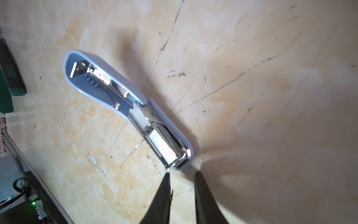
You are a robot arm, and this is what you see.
Question: In order to align with the light-blue stapler seen at (127, 108), should the arm translate left or right?
Answer: left

Question: Determine how far the end effector tips are from the staples seen at (163, 144). In cm, please.
Answer: 2.9

Question: Which direction, up or down in its own view, must the hand go to point right at the light-blue stapler seen at (127, 108)?
Answer: up

